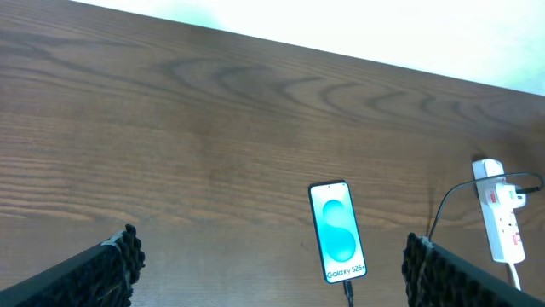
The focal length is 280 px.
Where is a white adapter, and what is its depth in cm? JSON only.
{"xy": [500, 199], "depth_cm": 52.5}
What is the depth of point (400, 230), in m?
0.506
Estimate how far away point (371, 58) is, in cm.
60.3
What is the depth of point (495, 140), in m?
0.643
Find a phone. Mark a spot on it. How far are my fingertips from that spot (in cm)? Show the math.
Where the fingertips would meet: pixel (272, 251), depth ~ 9.5 cm
Phone: pixel (334, 214), depth ~ 47.1 cm
Ahead = object depth - fingertip depth = 47.1 - 9.5 = 37.6 cm
Right of the fingertips ~ 10.2 cm
Down from the fingertips ~ 6.9 cm
Total distance = sqrt(ahead**2 + right**2 + down**2) = sqrt(37.6**2 + 10.2**2 + 6.9**2) = 39.6 cm
